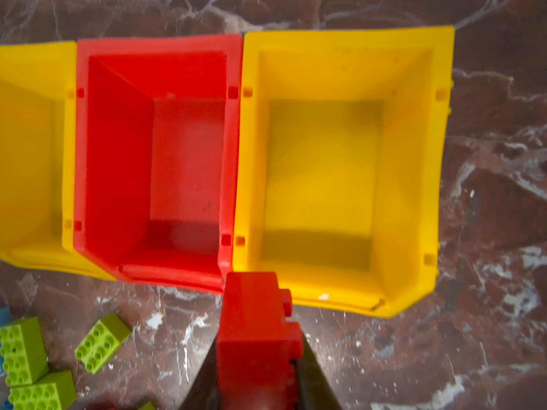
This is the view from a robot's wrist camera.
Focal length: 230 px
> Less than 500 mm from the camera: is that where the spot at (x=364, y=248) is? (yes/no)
Yes.
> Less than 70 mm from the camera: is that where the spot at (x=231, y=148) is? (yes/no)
No.
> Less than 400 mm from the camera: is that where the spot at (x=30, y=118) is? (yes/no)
Yes.
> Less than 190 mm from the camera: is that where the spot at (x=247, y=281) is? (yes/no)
Yes.
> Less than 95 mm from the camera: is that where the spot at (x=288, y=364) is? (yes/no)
Yes.
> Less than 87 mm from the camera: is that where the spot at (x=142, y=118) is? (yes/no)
No.
